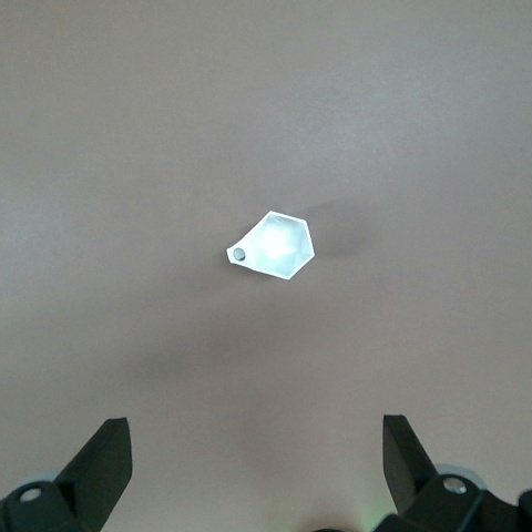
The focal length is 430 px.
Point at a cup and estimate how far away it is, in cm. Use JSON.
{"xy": [274, 247], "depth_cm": 61.5}
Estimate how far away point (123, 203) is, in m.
0.629
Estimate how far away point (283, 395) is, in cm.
67.9
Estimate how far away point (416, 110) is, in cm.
58.6
